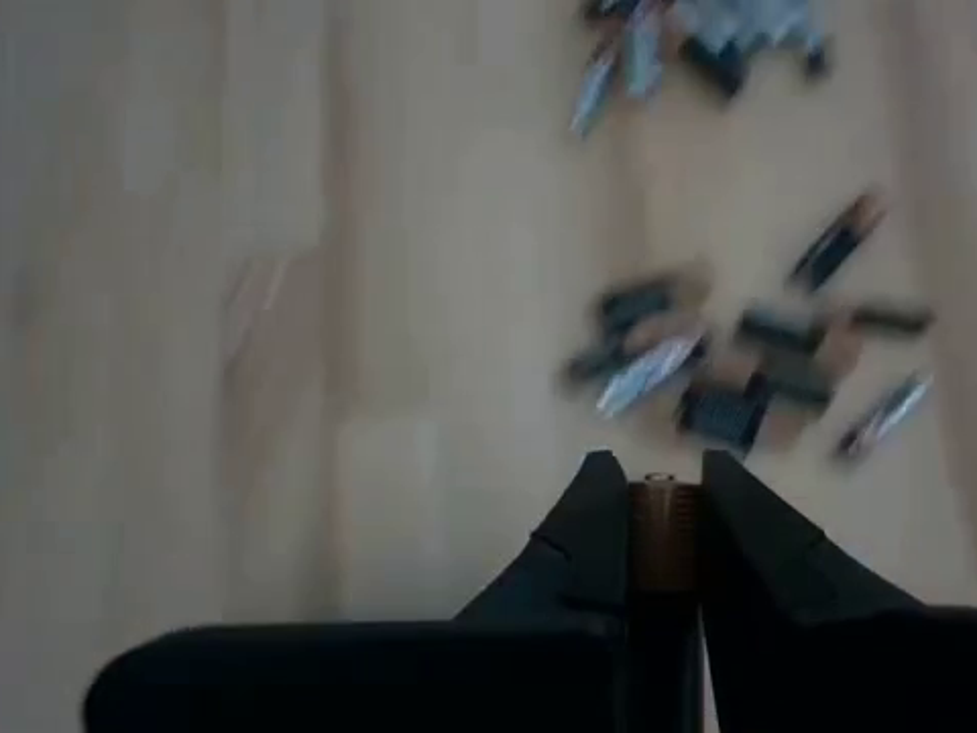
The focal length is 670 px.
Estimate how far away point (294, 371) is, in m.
0.28
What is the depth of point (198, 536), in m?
0.27
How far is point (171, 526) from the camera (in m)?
0.27
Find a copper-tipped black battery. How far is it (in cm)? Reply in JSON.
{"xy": [857, 220], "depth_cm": 27.9}
